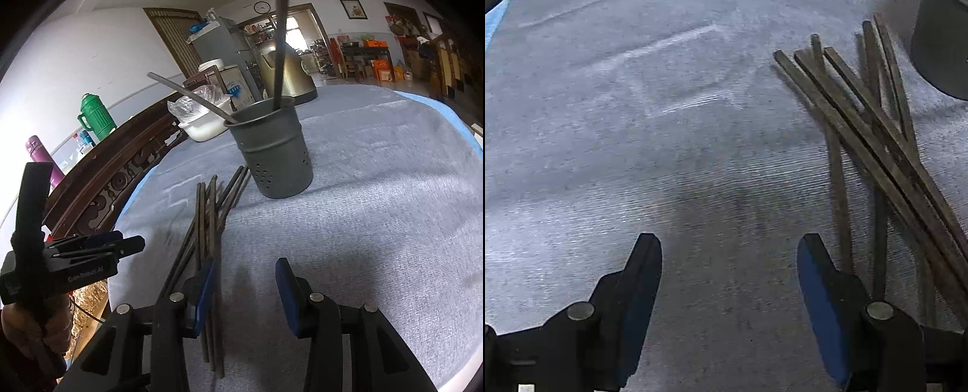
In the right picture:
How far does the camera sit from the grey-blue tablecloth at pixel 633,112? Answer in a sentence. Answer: Seen from the camera, the grey-blue tablecloth at pixel 633,112 lies at a depth of 22.5cm.
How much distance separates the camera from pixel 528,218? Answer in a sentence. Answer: Seen from the camera, pixel 528,218 lies at a depth of 20.0cm.
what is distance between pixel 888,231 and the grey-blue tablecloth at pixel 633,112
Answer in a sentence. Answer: The actual distance between pixel 888,231 and the grey-blue tablecloth at pixel 633,112 is close to 16.9cm.
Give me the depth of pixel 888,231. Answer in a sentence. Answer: Pixel 888,231 appears at a camera distance of 16.5cm.
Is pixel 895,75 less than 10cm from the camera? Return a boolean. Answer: False
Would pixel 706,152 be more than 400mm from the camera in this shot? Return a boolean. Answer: False
